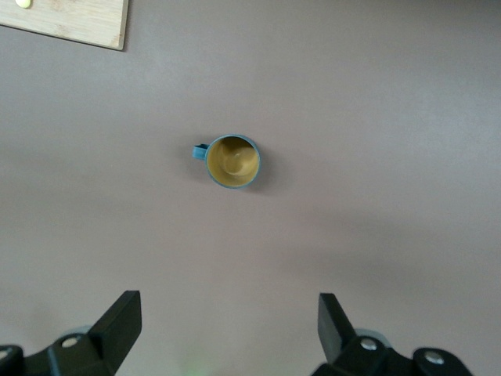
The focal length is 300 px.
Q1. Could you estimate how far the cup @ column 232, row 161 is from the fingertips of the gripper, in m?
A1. 0.401 m

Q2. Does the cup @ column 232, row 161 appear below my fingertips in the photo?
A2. no

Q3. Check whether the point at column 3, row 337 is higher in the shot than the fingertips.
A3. no

